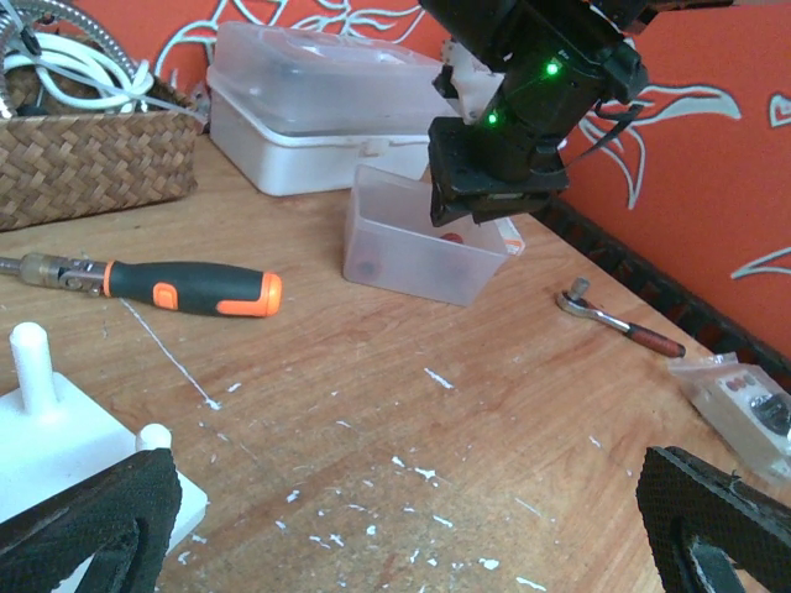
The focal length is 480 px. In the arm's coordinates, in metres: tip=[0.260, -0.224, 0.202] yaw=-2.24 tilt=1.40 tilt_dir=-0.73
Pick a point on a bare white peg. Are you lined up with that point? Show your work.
Bare white peg: at (29, 336)
Spot straight below the gripper: below the image
Error right in the image ~ -0.143 m
Error up in the image ~ 0.104 m
Image right, in the arm's axes = (cos(yaw), sin(yaw)) = (cos(-2.24), sin(-2.24)) = (-0.620, -0.784)
Image up, in the arm's axes = (-sin(yaw), cos(yaw)) = (0.784, -0.620)
Move = error right * image right + error up * image up = -0.143 * (-0.620, -0.784) + 0.104 * (0.784, -0.620) = (0.170, 0.048) m
New position = tip + move = (0.260, -0.224) + (0.170, 0.048) = (0.430, -0.176) m
Distance to move = sqrt(0.170**2 + 0.048**2) = 0.177 m
Lined up (within 0.02 m)? 0.177 >= 0.02, so no
